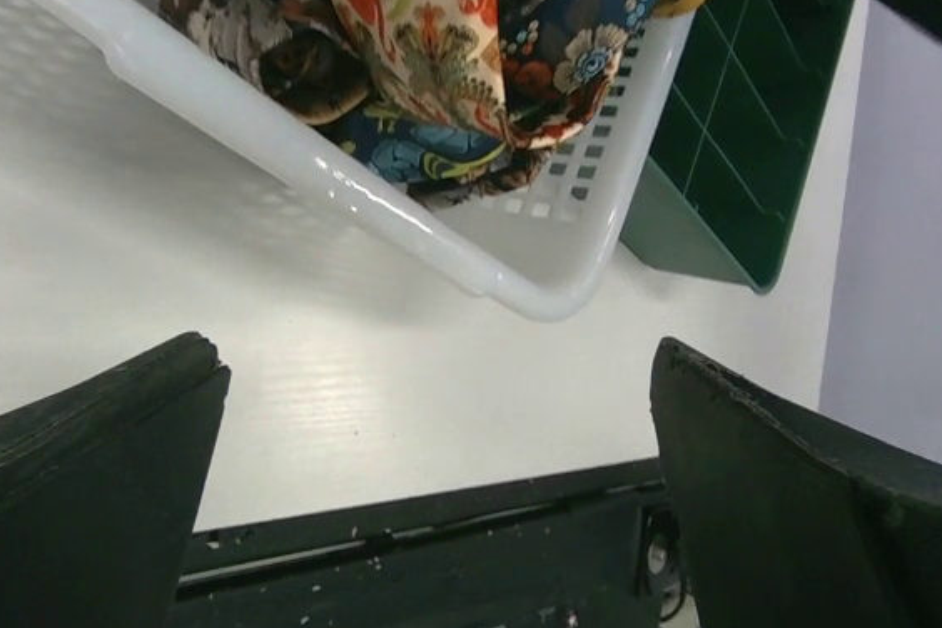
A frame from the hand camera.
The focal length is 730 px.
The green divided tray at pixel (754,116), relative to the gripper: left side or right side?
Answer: Right
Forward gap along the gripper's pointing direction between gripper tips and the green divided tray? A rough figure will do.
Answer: 31 cm
